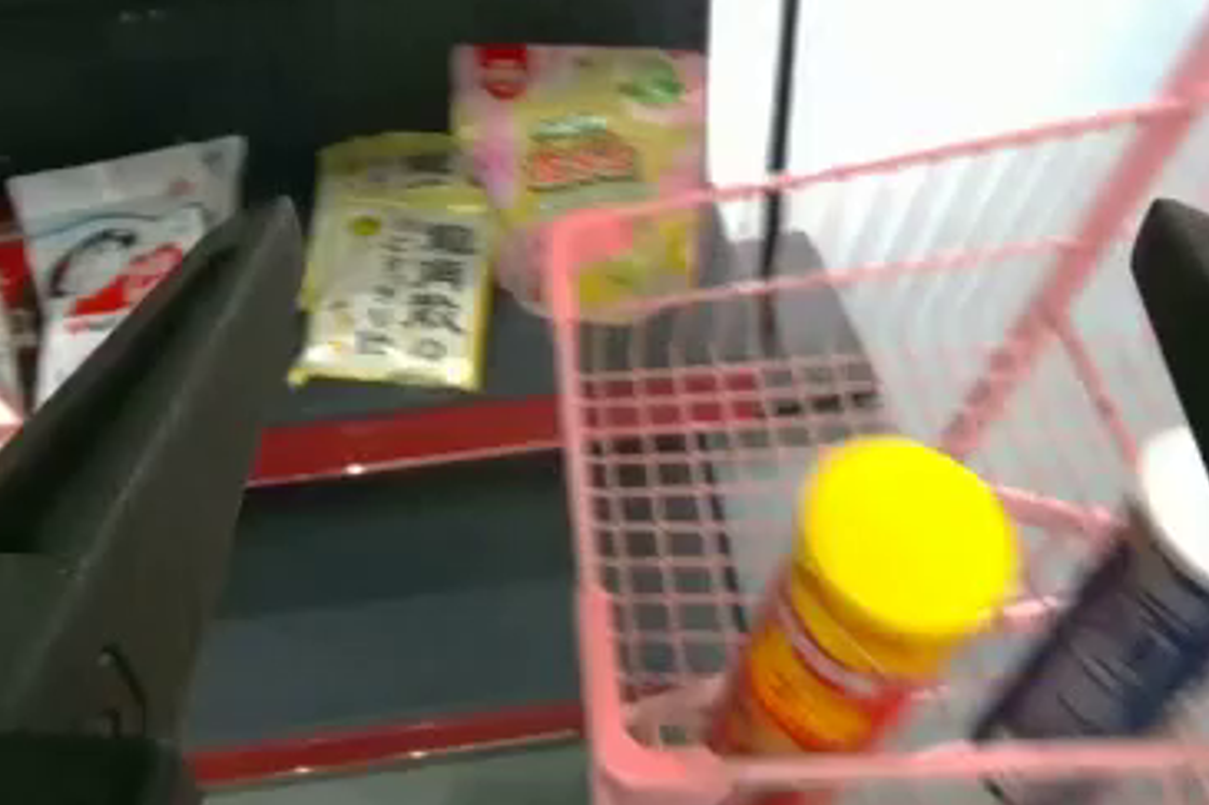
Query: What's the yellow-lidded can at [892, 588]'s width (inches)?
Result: The yellow-lidded can at [892, 588]: about 2.3in.
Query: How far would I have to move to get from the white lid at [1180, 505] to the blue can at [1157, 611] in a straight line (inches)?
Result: Estimated: 1.7in.
